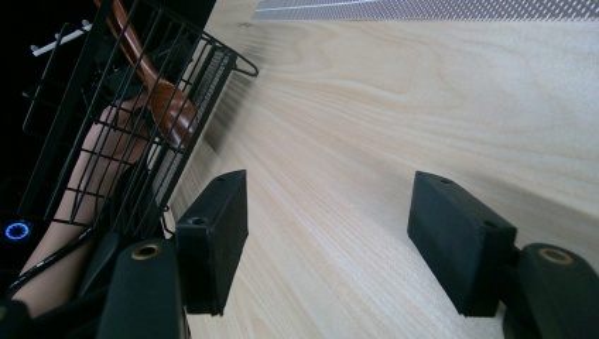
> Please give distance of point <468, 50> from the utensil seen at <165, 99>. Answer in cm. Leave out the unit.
25.2
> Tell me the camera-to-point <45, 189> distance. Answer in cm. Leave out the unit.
107.8
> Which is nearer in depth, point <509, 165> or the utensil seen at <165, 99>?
point <509, 165>
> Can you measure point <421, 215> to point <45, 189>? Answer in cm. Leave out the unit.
135.8
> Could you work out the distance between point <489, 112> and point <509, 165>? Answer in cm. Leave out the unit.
2.4
